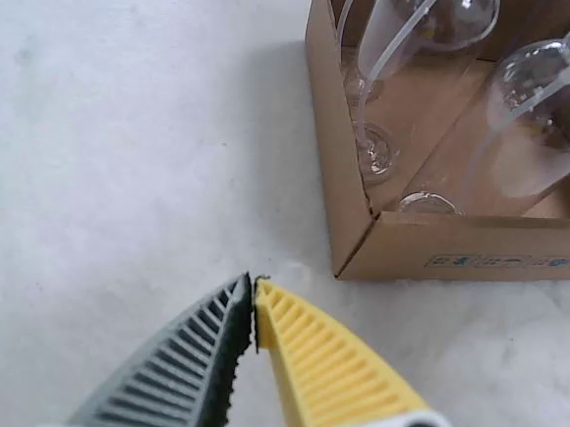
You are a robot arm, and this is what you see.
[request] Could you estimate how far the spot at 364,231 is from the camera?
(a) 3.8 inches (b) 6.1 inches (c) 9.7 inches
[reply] b
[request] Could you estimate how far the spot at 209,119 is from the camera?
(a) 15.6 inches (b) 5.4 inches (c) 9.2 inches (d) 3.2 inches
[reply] c
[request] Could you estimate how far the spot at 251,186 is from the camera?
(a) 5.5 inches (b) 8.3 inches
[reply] b
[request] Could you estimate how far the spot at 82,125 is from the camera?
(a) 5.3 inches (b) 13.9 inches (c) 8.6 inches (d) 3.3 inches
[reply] c
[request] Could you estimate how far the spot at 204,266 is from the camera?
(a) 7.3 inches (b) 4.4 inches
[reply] a
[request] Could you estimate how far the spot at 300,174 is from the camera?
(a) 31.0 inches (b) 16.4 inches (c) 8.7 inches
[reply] c
